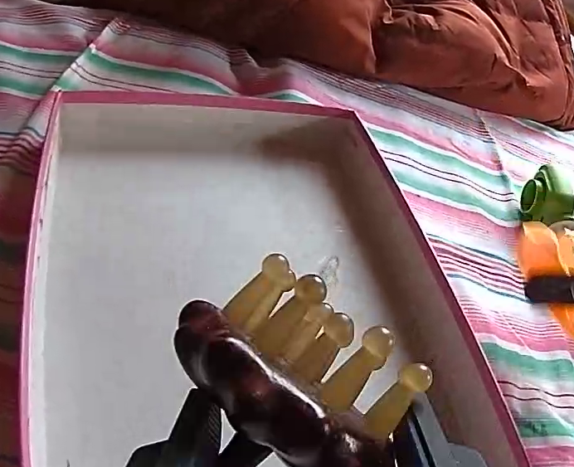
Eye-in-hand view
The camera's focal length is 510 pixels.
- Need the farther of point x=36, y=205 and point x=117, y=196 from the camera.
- Point x=117, y=196
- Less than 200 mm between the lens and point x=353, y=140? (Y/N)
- N
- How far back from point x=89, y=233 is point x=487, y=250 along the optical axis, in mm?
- ~86 mm
